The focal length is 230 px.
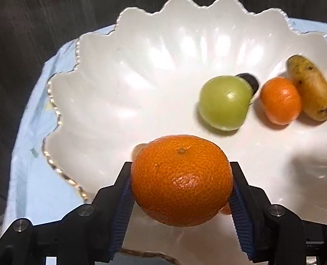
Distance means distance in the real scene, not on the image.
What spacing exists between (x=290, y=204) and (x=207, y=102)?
109mm

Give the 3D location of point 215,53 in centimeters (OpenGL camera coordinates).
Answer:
(6.0, 9.2, -25.3)

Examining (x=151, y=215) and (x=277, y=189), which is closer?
(x=151, y=215)

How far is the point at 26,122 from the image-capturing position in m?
0.22

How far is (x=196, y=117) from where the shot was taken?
21.8 cm

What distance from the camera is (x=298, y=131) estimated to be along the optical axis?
20.0 cm

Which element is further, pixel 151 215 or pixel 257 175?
pixel 257 175

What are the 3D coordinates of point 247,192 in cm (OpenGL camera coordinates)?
(3.5, -2.6, -9.0)

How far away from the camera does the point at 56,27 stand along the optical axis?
324mm

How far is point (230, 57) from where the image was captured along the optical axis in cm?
25.2

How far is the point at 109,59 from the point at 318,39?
0.754 ft

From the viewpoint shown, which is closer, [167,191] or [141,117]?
[167,191]

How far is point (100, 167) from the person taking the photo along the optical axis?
166 millimetres

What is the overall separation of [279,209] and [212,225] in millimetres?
91

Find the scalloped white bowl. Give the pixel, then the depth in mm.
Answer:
(184, 2), 236 mm

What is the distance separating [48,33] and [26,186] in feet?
0.86

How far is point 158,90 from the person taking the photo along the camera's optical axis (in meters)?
0.24

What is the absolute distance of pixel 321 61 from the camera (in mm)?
198
